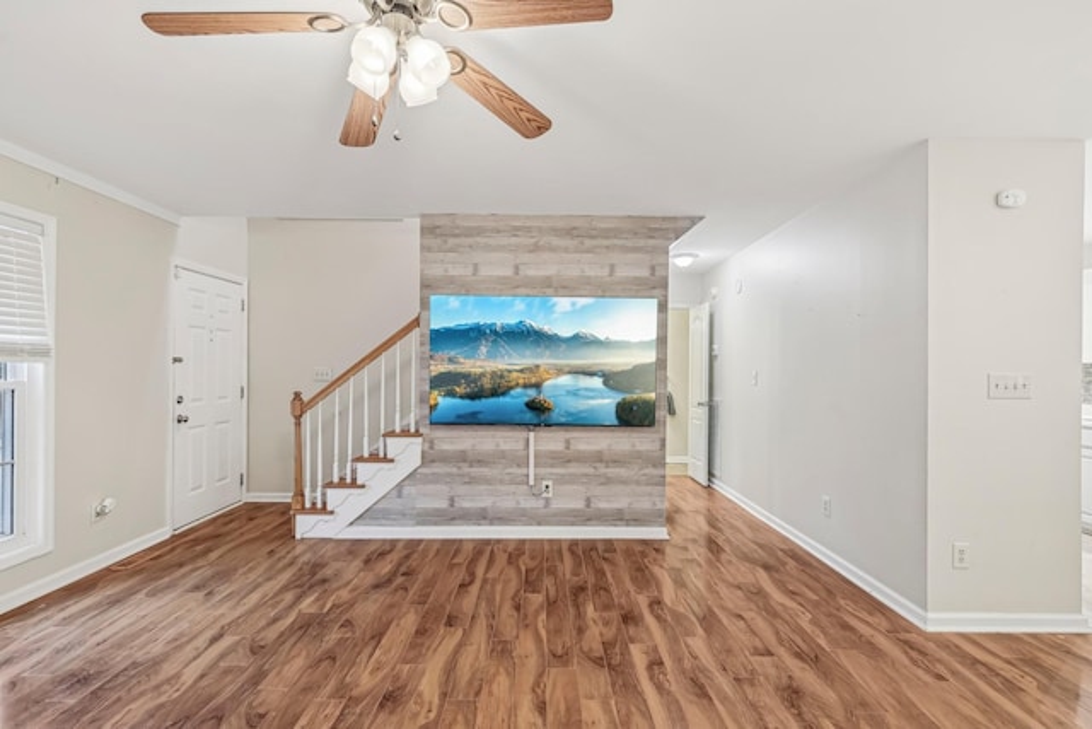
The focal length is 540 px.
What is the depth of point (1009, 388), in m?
2.713
